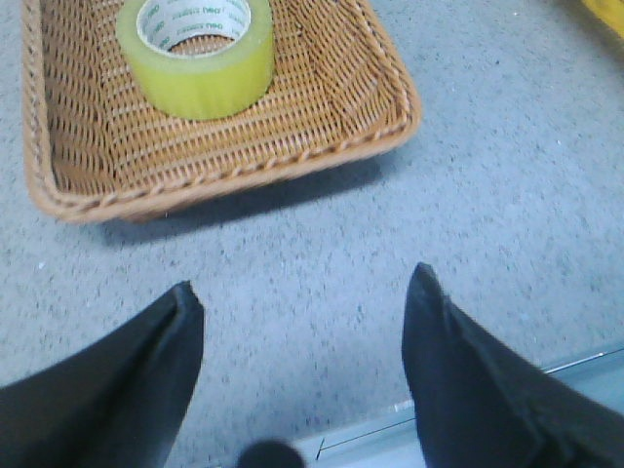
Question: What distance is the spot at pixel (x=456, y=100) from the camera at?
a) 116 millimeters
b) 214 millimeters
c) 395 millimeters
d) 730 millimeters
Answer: c

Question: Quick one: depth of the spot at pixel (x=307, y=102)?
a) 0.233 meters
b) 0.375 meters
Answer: b

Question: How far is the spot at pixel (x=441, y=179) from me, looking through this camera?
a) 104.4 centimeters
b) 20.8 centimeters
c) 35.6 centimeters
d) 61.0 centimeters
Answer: c

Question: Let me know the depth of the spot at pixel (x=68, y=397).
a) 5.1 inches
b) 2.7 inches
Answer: b

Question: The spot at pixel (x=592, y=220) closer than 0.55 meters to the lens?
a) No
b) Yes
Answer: b

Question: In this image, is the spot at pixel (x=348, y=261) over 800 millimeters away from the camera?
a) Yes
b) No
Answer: b

